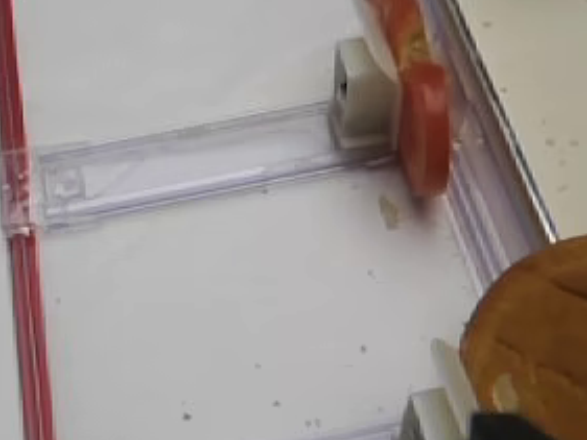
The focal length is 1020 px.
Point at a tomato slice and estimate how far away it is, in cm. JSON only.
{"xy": [423, 121], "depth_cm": 34.1}
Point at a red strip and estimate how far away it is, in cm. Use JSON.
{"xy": [28, 295], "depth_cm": 37.6}
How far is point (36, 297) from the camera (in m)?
0.375
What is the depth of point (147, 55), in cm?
43.3
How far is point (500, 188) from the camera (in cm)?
38.2
